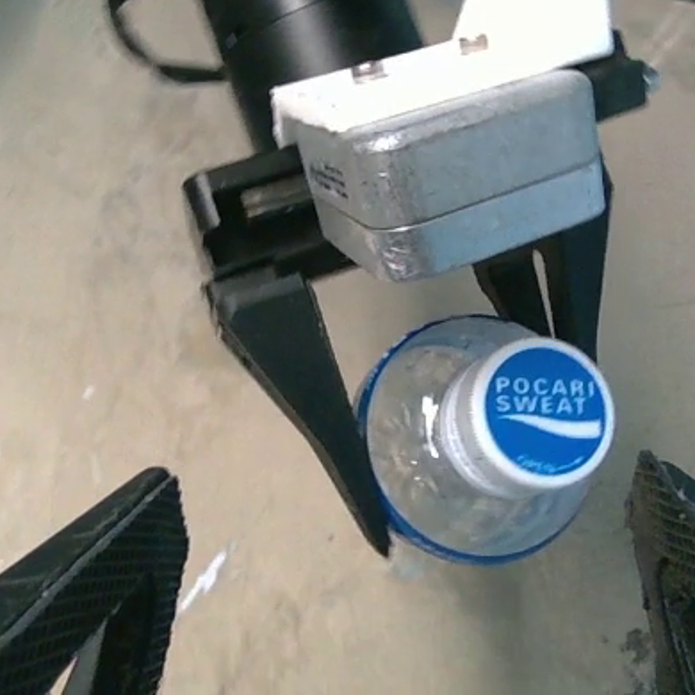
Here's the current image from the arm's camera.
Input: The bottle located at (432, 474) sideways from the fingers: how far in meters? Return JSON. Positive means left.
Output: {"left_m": -0.006}
